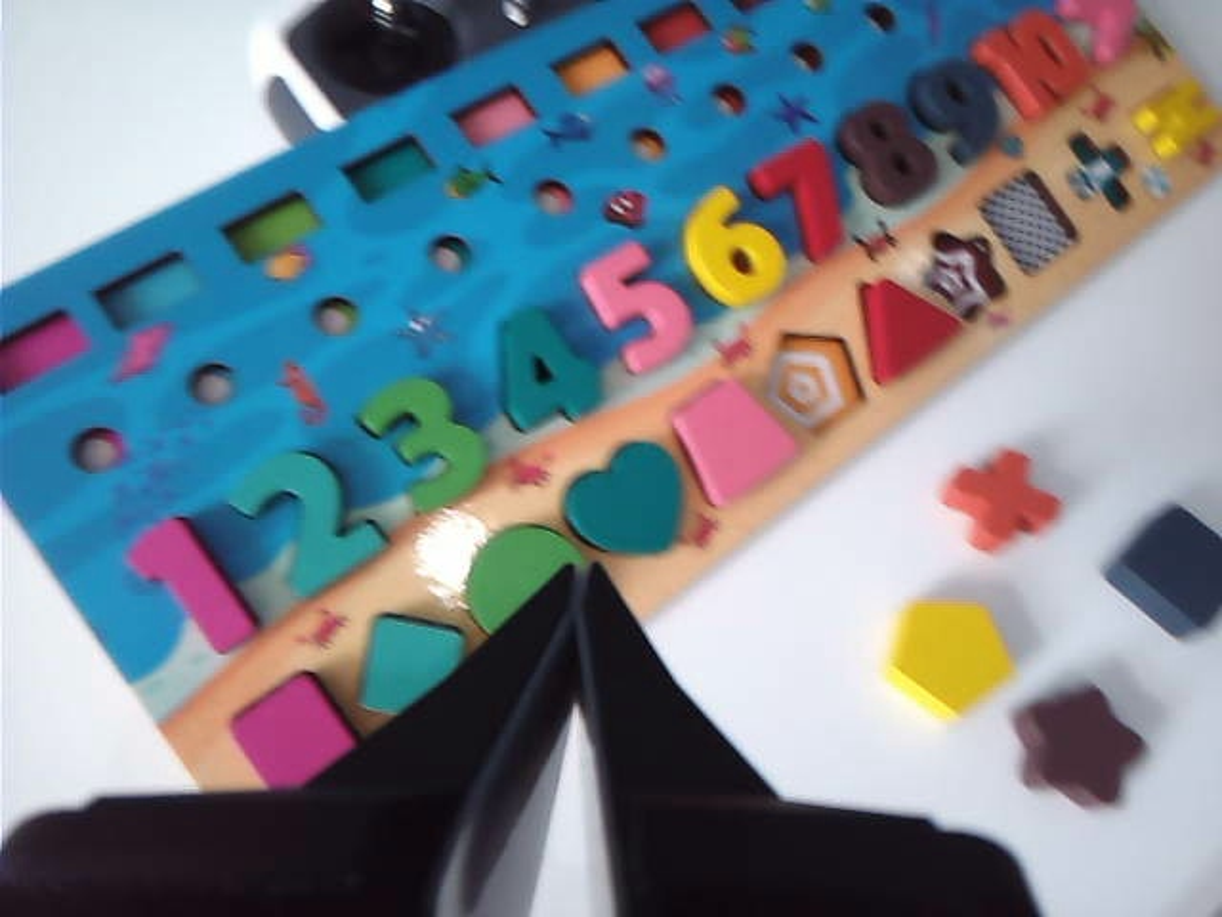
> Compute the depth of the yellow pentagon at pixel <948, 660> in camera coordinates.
about 9.4 in
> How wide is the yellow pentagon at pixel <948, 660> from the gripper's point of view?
about 1.3 in
